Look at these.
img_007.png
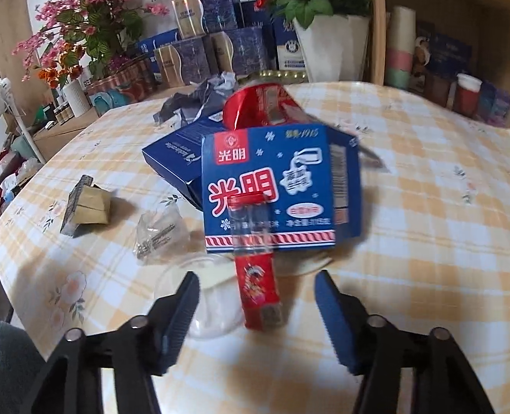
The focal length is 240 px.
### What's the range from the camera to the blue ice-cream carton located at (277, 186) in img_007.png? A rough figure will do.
About 14 cm from the camera.

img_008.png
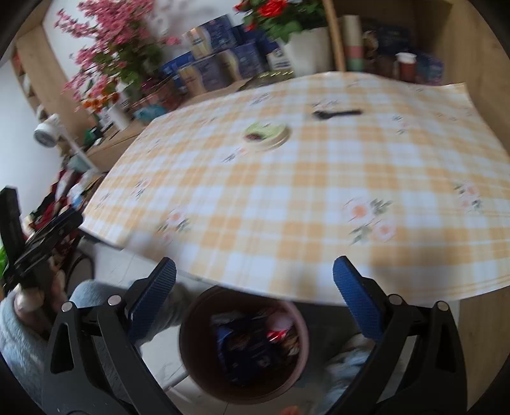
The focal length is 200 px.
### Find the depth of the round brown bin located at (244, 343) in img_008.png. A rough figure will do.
Roughly 34 cm.

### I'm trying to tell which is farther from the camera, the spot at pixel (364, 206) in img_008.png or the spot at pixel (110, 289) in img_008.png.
I think the spot at pixel (110, 289) in img_008.png.

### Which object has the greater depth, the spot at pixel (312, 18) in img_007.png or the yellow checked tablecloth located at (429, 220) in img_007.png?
The spot at pixel (312, 18) in img_007.png is further away.

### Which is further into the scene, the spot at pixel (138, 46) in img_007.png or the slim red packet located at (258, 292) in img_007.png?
The spot at pixel (138, 46) in img_007.png is the more distant one.

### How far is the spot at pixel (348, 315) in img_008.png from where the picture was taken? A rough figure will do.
Estimated at 52 cm.

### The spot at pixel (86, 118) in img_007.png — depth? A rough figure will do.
About 83 cm.

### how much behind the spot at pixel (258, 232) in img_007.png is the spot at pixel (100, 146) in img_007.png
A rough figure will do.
26 cm behind.

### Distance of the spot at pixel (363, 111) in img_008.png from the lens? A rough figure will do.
It's 33 cm away.

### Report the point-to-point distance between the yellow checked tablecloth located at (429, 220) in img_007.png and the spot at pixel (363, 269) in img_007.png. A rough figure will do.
Best guess: 9 cm.

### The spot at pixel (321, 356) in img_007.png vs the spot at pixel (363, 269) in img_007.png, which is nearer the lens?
The nearer one is the spot at pixel (321, 356) in img_007.png.

